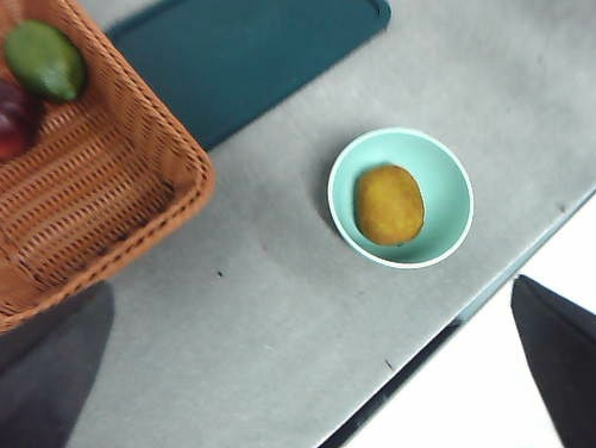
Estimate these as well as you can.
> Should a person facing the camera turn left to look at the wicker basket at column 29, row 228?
no
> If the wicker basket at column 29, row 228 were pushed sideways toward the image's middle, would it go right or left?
right
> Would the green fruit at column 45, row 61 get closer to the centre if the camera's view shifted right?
no
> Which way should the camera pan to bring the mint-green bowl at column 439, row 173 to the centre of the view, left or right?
right
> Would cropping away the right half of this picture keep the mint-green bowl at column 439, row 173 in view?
no
